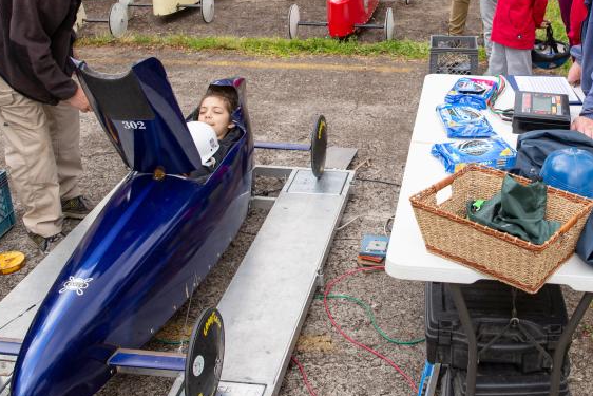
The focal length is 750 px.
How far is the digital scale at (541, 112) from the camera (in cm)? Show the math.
Endpoints: (513, 112), (570, 112)
Actual span ~ 26.3 cm
Span in pixels = 570 - 513 = 57 px
Distance from the camera = focal length * actual span / span in pixels = 750 * 26.3 / 57 = 346.1 cm
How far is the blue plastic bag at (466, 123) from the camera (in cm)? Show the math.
Endpoints: (437, 107), (495, 133)
Actual span ~ 31.1 cm
Span in pixels = sqrt((495 - 437)**2 + (133 - 107)**2) = 64 px
Distance from the camera = focal length * actual span / span in pixels = 750 * 31.1 / 64 = 364.5 cm
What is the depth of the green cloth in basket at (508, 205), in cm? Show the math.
Endpoints: (470, 202), (554, 234)
Actual span ~ 30.0 cm
Span in pixels = sqrt((554 - 470)**2 + (234 - 202)**2) = 90 px
Distance from the camera = focal length * actual span / span in pixels = 750 * 30.0 / 90 = 250.0 cm
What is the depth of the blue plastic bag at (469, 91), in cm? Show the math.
Endpoints: (451, 87), (498, 96)
Actual span ~ 25.7 cm
Span in pixels = sqrt((498 - 451)**2 + (96 - 87)**2) = 48 px
Distance from the camera = focal length * actual span / span in pixels = 750 * 25.7 / 48 = 401.6 cm
